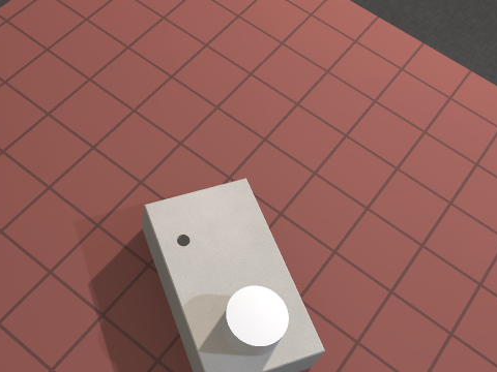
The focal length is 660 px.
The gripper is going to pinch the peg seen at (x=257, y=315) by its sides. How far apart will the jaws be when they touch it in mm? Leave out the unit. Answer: 25
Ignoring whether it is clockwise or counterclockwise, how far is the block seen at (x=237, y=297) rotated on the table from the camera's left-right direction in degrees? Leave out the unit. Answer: 68
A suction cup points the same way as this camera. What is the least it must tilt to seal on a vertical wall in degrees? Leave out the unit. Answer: 57
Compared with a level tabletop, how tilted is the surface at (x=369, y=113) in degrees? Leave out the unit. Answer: 0
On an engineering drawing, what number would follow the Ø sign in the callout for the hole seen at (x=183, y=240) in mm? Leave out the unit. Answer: 6
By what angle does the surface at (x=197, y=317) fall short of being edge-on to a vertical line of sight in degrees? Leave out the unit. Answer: 90
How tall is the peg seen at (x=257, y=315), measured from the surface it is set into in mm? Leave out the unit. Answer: 13
